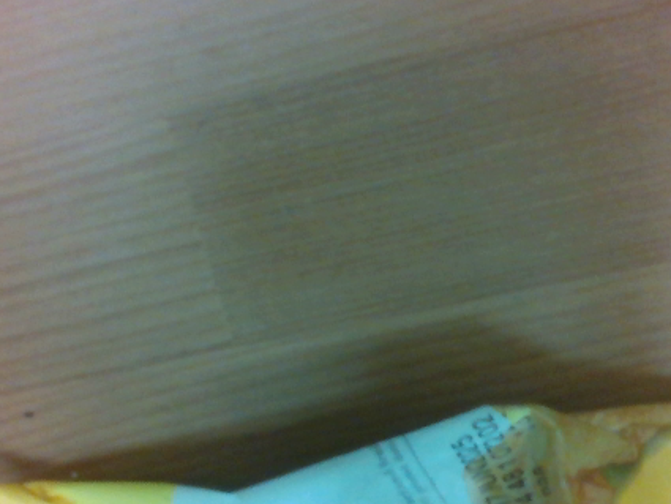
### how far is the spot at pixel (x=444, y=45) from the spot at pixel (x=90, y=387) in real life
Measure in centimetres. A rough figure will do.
8 cm

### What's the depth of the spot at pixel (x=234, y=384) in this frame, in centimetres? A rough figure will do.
16 cm

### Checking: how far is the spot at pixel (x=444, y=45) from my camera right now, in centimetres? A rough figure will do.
14 cm

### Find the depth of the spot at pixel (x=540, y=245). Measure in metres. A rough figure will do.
0.15 m

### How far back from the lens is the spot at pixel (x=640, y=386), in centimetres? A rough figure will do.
16 cm

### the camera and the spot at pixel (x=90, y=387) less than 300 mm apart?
yes

